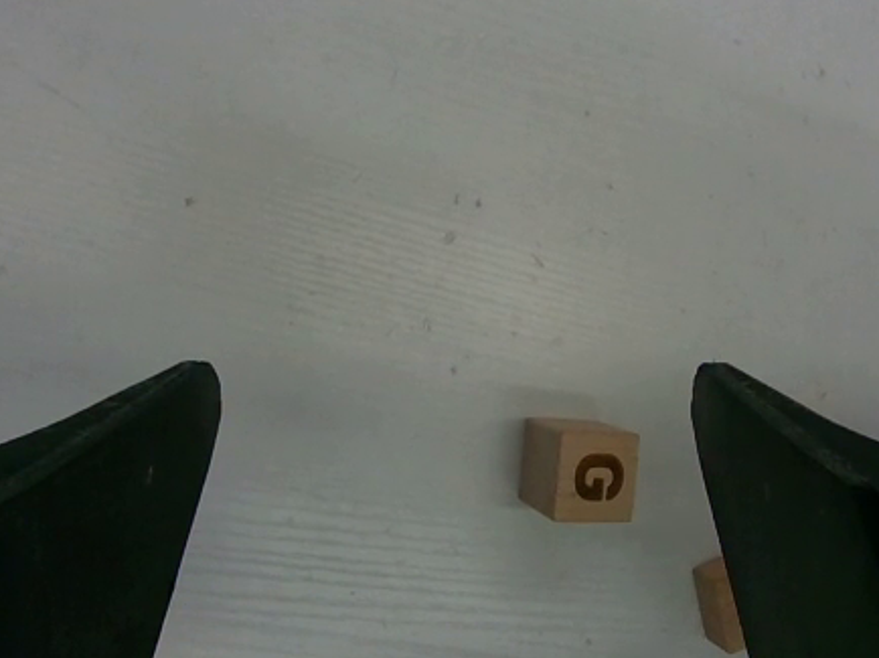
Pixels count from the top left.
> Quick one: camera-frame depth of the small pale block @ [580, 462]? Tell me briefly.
Roughly 26.1 centimetres from the viewpoint.
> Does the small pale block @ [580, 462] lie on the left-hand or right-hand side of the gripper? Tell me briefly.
right
